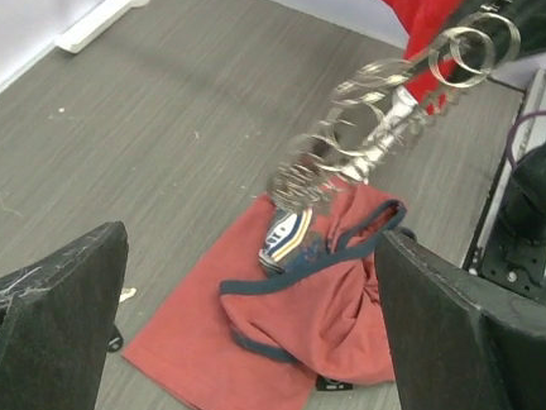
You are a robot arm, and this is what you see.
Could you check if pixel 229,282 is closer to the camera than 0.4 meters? No
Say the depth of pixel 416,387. About 0.115 meters
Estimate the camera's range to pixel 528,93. About 0.781 meters
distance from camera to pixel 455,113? About 0.748 meters
